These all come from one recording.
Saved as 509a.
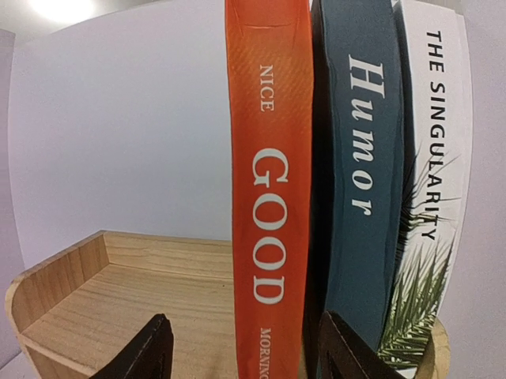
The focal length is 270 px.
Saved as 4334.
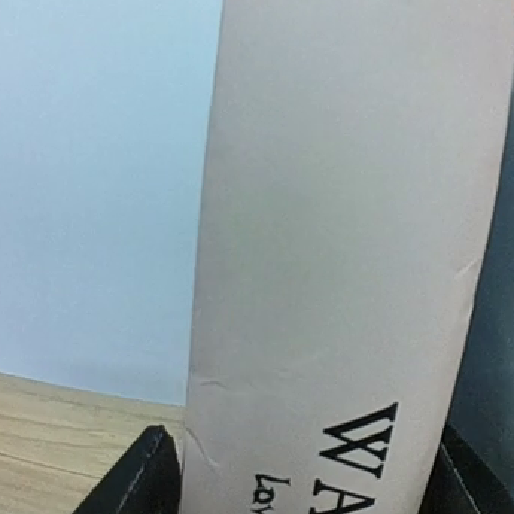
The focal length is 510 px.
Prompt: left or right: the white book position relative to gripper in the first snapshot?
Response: right

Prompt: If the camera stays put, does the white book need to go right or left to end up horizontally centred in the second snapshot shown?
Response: left

